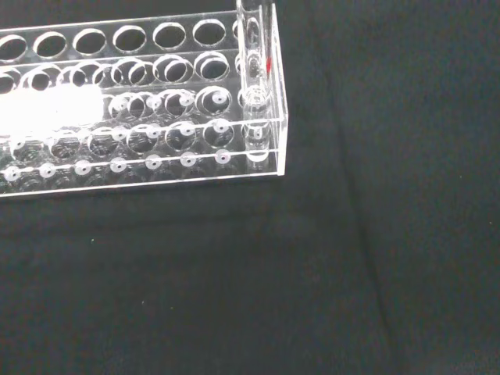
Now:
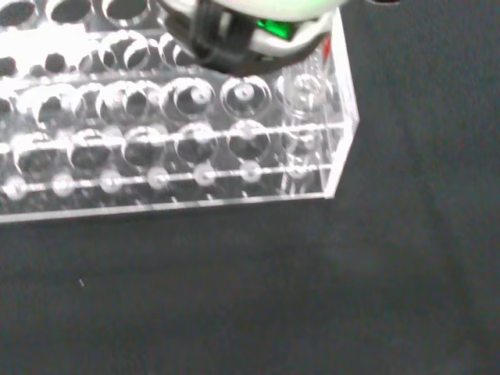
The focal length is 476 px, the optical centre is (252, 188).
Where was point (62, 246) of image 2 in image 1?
[84, 212]
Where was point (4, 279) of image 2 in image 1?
[43, 236]
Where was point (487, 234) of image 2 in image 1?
[392, 200]
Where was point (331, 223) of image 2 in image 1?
[281, 193]
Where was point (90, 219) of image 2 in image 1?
[103, 192]
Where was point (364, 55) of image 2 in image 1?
[311, 64]
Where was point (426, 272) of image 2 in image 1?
[347, 227]
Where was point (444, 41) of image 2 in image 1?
[373, 51]
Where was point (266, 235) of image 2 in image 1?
[234, 203]
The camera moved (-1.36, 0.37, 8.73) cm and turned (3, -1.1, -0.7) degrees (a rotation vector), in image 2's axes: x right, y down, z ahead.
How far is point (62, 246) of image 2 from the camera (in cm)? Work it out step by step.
In image 1: (84, 212)
Lens distortion: small
With the camera's turn undone = (84, 212) rotated by (-3, 1.1, 0.7) degrees = (93, 235)
Parallax in x = 93 − 62 = 31 px
Pixels from centre = 93 − 252 = -159 px
Depth = (focal length × move right − pixels from centre × move ahead) ÷ parallax = (476 × (-1.36) − (-159) × 8.73) ÷ 31 = (-647.36 − (-1388.07)) ÷ 31 = 740.71 ÷ 31 = 23.9 cm
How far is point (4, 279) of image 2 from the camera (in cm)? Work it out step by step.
In image 1: (43, 236)
Lens distortion: small
With the camera's turn undone = (43, 236) rotated by (-3, 1.1, 0.7) degrees = (52, 258)
Parallax in x = 52 − 4 = 48 px
Pixels from centre = 52 − 252 = -200 px
Depth = (focal length × move right − pixels from centre × move ahead) ÷ parallax = (476 × (-1.36) − (-200) × 8.73) ÷ 48 = (-647.36 − (-1746)) ÷ 48 = 1098.64 ÷ 48 = 22.9 cm
